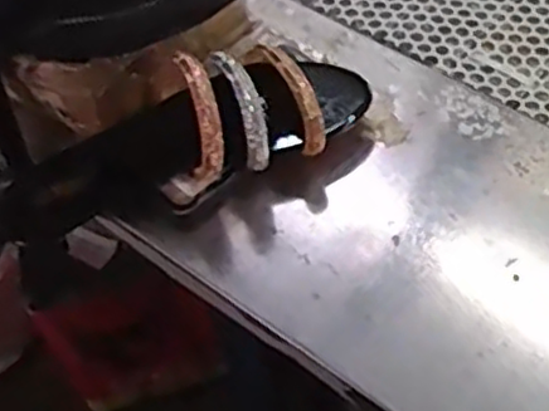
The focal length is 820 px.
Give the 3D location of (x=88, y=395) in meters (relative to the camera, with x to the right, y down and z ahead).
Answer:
(-0.257, 0.264, 1.219)

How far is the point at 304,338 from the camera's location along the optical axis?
1.661 feet

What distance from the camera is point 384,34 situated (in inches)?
27.15

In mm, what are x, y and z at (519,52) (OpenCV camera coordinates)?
(209, -131, 672)

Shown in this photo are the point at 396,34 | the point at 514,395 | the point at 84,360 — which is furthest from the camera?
the point at 84,360

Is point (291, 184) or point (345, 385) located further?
point (291, 184)

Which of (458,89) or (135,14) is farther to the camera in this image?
(458,89)

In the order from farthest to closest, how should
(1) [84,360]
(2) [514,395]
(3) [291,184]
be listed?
1. (1) [84,360]
2. (3) [291,184]
3. (2) [514,395]

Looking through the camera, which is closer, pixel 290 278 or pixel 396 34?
pixel 290 278

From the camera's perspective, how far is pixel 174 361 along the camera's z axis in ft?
3.869

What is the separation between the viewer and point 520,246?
52.1 cm

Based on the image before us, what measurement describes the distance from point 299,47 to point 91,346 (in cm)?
62.8

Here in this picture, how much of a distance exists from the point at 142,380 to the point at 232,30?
0.678 m

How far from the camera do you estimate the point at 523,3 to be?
70.6 cm

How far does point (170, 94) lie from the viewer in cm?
59.4

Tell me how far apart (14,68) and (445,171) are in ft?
0.998

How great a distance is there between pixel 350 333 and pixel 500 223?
0.411ft

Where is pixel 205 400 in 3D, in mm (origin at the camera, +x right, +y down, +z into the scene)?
(-100, 292, 1288)

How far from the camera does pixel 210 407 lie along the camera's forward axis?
1.285 meters

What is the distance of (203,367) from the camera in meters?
1.205

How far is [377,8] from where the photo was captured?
2.342 ft

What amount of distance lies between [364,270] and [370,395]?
7.8cm

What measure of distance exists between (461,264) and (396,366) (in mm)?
79
